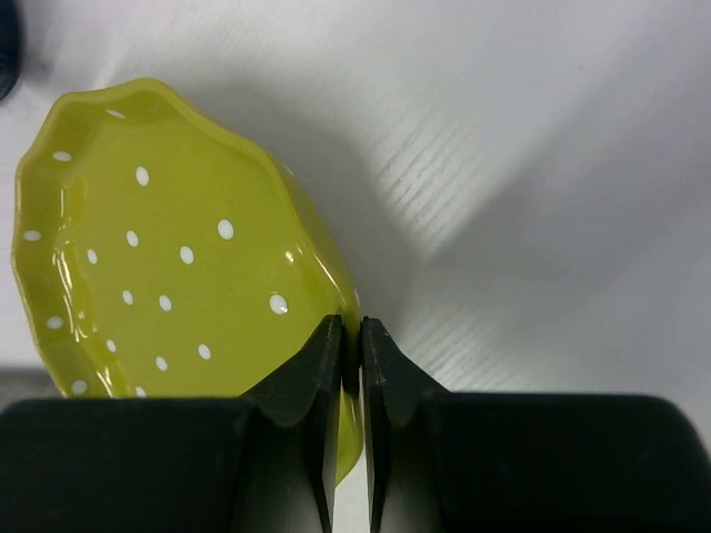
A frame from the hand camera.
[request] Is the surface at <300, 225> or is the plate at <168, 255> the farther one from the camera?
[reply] The more distant is the plate at <168, 255>.
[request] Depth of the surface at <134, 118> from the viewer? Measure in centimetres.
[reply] The surface at <134, 118> sits about 17.6 centimetres away.
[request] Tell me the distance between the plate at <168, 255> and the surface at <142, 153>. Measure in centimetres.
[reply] They're about 4.4 centimetres apart.
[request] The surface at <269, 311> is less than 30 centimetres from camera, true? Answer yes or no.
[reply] Yes
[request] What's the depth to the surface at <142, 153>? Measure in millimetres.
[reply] Depth: 182 millimetres.
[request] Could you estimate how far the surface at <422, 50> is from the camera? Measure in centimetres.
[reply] Around 15.5 centimetres.
